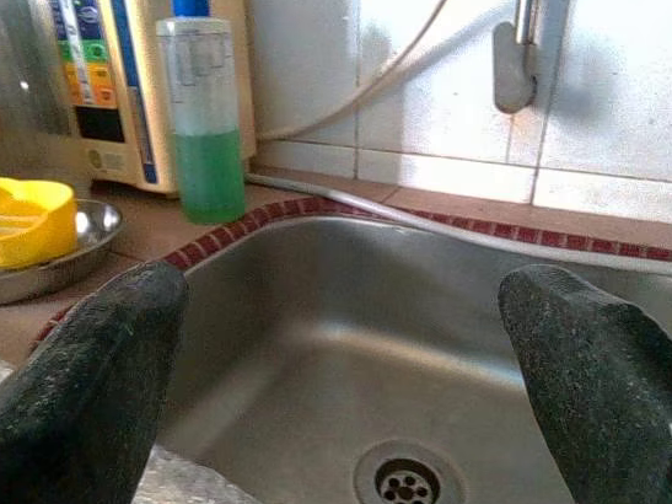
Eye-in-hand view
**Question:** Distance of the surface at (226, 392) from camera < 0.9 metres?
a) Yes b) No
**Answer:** a

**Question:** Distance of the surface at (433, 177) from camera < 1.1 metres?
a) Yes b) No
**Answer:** a

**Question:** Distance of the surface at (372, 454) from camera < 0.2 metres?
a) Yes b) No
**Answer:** b

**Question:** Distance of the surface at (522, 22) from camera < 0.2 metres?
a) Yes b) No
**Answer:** b

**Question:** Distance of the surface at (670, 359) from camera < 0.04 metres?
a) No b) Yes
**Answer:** a

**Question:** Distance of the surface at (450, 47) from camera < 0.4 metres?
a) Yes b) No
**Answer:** b

